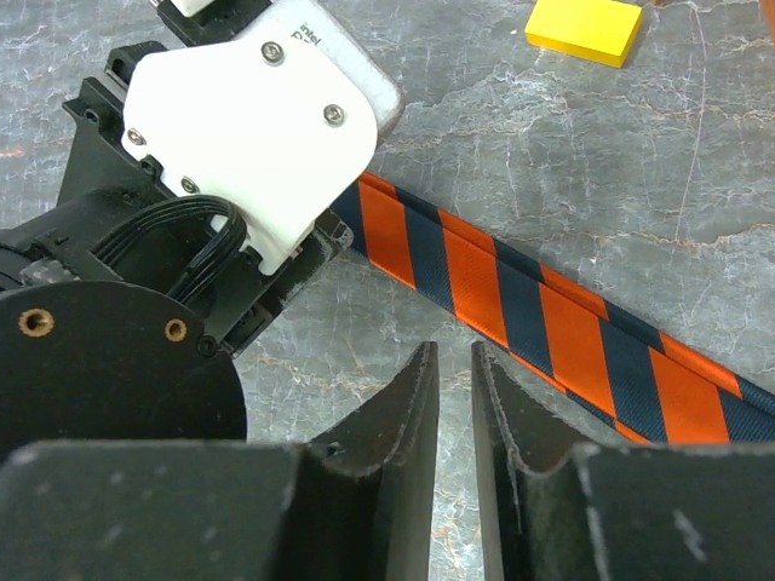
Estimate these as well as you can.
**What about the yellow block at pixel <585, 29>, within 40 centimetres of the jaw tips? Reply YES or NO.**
YES

